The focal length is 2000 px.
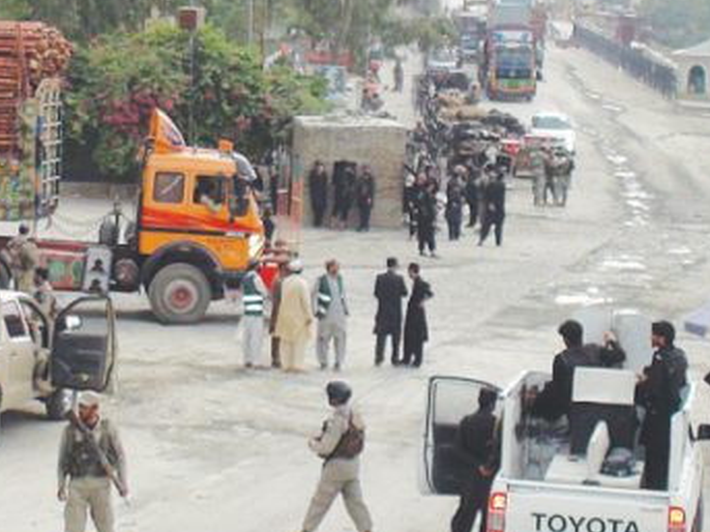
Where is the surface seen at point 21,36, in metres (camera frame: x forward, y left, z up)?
(28.50, 4.77, 3.29)

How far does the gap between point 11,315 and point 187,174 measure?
9.26m

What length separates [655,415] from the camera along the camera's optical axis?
1505 centimetres

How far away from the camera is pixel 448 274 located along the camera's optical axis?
120 feet

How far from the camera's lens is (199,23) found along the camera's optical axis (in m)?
41.9

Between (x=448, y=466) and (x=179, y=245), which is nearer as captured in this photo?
(x=448, y=466)

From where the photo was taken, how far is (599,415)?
15353 mm

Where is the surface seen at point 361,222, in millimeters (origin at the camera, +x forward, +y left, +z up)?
(41799, -129, 907)

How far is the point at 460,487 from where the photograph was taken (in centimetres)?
1576

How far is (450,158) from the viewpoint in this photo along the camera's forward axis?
1922 inches

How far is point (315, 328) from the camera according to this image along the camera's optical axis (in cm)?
2679

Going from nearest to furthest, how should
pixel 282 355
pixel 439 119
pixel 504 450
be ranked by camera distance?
pixel 504 450 < pixel 282 355 < pixel 439 119

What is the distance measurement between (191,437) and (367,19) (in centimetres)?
5783

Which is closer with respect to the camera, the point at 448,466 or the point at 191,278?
the point at 448,466

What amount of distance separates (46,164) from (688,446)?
16.5m

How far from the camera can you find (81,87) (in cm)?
4600

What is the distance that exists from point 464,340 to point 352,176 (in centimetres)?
1313

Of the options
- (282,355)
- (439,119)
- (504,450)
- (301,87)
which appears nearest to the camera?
(504,450)

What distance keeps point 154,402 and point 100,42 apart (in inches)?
1061

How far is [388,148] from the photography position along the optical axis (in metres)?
42.0

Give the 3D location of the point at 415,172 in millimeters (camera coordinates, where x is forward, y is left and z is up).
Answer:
(42355, -1267, 1968)

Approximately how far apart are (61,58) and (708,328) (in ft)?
44.7

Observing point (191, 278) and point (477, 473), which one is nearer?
point (477, 473)
